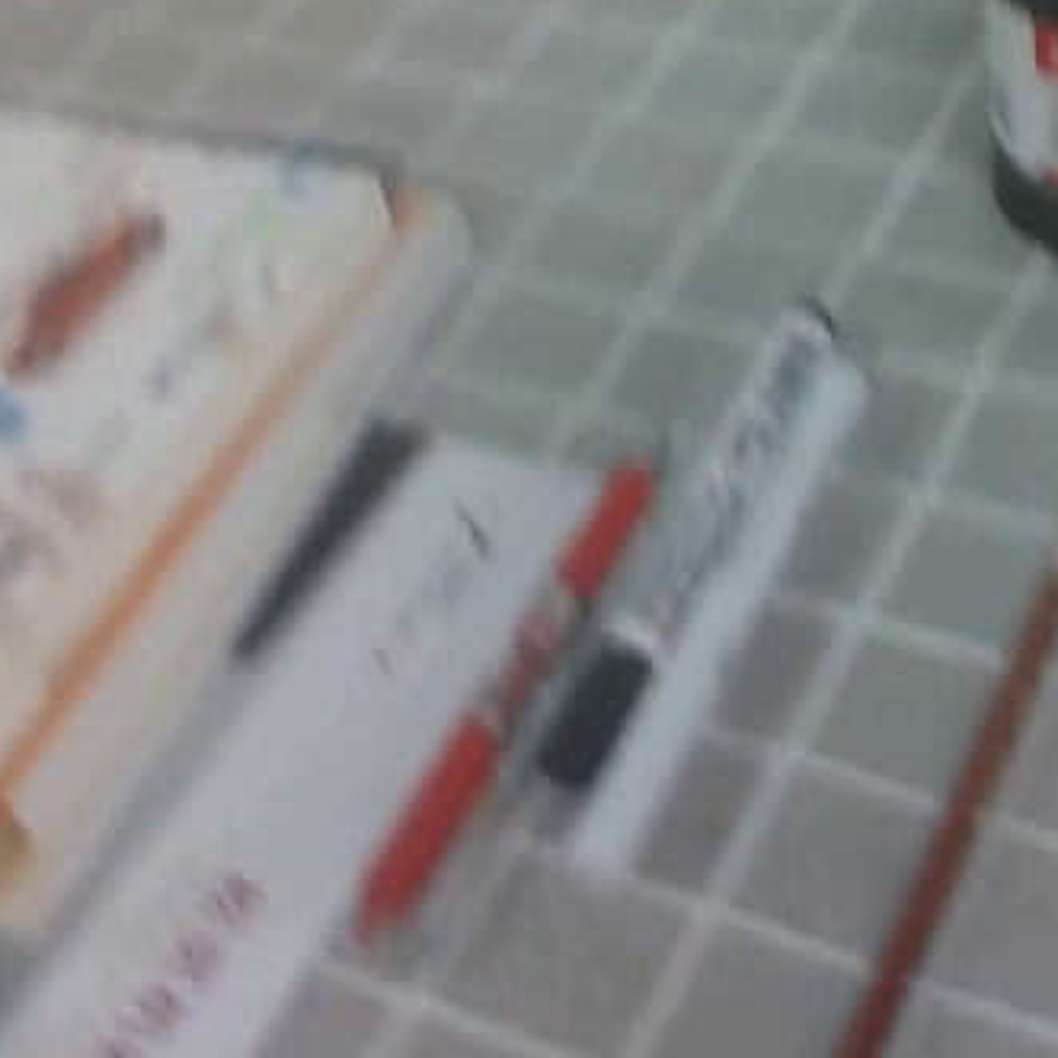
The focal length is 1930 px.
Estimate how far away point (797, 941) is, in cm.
39.4
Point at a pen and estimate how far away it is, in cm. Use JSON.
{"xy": [455, 787], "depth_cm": 41.8}
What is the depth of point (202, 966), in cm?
40.5
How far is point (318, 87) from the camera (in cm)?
63.6
